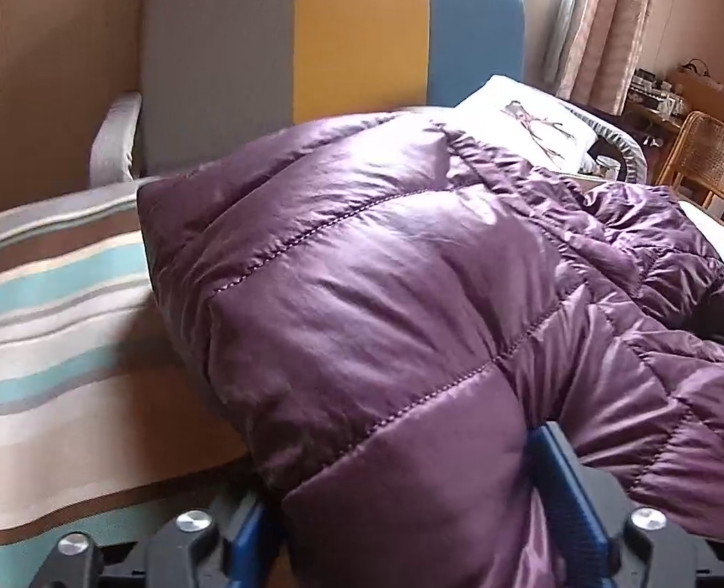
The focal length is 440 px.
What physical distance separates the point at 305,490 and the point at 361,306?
4.5cm

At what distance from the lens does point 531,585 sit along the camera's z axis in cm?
7.4

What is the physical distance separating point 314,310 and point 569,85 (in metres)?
1.679

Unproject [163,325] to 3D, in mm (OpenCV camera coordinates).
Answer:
(-110, 15, 225)

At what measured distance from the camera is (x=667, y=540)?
57 millimetres

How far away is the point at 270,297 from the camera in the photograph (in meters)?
0.107

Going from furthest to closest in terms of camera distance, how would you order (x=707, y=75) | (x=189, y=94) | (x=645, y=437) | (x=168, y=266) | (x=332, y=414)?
(x=707, y=75), (x=189, y=94), (x=168, y=266), (x=645, y=437), (x=332, y=414)

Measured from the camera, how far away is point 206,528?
0.239ft

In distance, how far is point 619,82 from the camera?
1312 mm

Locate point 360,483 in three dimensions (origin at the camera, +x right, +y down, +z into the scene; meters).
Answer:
(-0.001, 0.039, 0.085)

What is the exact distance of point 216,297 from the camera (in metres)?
0.112

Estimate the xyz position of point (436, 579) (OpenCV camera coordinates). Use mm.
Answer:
(14, 59, 76)

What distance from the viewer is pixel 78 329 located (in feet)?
0.710

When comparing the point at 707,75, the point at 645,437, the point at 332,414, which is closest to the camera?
the point at 332,414

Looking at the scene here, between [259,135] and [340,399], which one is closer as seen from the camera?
[340,399]

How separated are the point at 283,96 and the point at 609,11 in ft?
4.079

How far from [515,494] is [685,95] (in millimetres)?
2375

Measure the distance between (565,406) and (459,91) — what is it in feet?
3.899

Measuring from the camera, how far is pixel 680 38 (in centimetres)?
149.9

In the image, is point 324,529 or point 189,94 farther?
point 189,94

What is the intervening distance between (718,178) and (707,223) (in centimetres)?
103.5

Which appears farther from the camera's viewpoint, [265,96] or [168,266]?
[265,96]

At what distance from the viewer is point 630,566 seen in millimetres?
57
